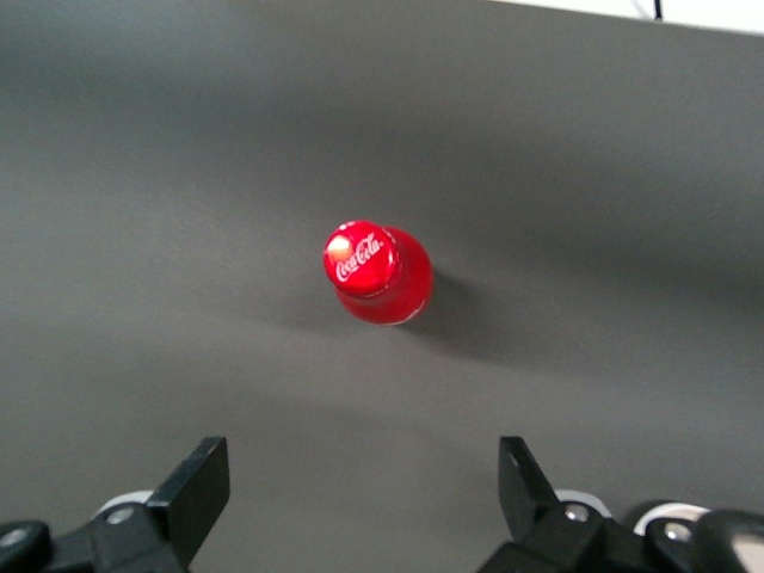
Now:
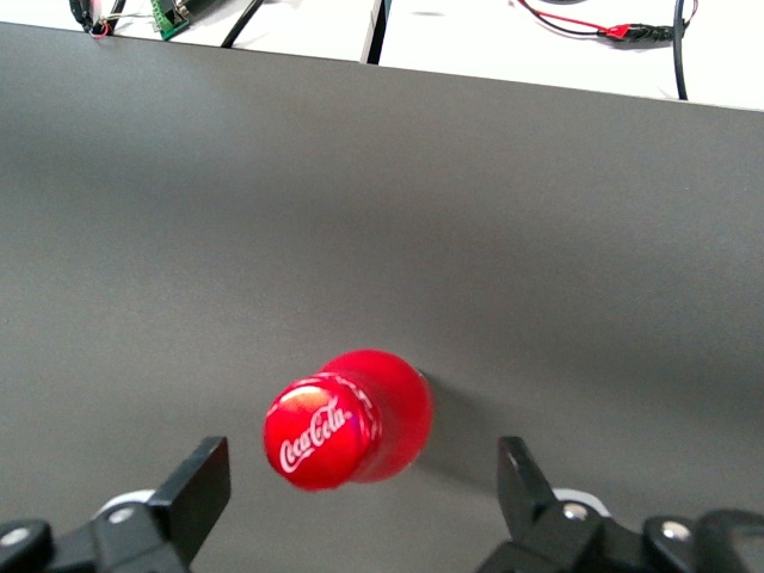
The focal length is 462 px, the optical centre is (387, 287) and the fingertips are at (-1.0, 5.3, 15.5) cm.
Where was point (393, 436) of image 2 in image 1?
[406, 284]
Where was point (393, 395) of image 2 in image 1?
[407, 255]
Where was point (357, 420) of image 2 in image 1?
[387, 251]
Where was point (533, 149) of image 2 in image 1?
[521, 66]
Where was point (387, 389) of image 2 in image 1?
[404, 247]
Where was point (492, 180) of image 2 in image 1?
[485, 95]
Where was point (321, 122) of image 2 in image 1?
[329, 40]
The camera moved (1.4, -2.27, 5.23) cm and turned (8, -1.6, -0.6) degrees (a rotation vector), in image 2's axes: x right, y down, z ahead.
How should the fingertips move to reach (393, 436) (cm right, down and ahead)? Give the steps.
Same point in image 1: (406, 284)
Lens distortion: small
Without the rotation = (406, 284) rotated by (-8, 1.6, 0.6) degrees = (419, 349)
Shift in y = 349 - 436 = -87 px
Pixels from centre = 349 - 287 = 62 px
Depth = (focal length * move down - pixels from centre * move ahead) / shift = (462 * (-2.27) - 62 * 5.23) / (-87) = (-1048.74 - 324.26) / (-87) = -1373 / (-87) = 15.8 cm
Right of the camera = (x - centre x) * depth / focal length = (393 - 387) * 15.8 / 462 = 0.2 cm
Down from the camera = (y - centre y) * depth / focal length = (436 - 287) * 15.8 / 462 = 5.1 cm
From the fingertips = (right, down, depth) - fingertips = (0.2, 5.1, 15.8) - (-1.0, 5.3, 15.5) = (1.2, -0.2, 0.3) cm
Between the fingers? yes
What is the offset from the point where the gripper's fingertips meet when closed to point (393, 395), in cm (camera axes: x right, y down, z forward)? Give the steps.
Same point in image 1: (407, 255)
Lens distortion: small
Without the rotation = (407, 255) rotated by (-8, 1.6, 0.6) degrees = (420, 320)
Shift in y = 320 - 395 = -75 px
Pixels from centre = 320 - 287 = 33 px
Depth = (focal length * move down - pixels from centre * move ahead) / shift = (462 * (-2.27) - 33 * 5.23) / (-75) = (-1048.74 - 172.59) / (-75) = -1221.33 / (-75) = 16.3 cm
Right of the camera = (x - centre x) * depth / focal length = (393 - 387) * 16.3 / 462 = 0.2 cm
Down from the camera = (y - centre y) * depth / focal length = (395 - 287) * 16.3 / 462 = 3.8 cm
From the fingertips = (right, down, depth) - fingertips = (0.2, 3.8, 16.3) - (-1.0, 5.3, 15.5) = (1.2, -1.5, 0.8) cm
Between the fingers? maybe
